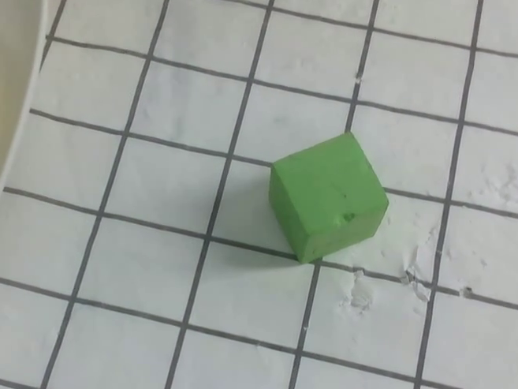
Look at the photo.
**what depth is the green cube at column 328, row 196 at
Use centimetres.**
27.7 cm

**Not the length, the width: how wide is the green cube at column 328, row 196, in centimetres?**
4.5 cm

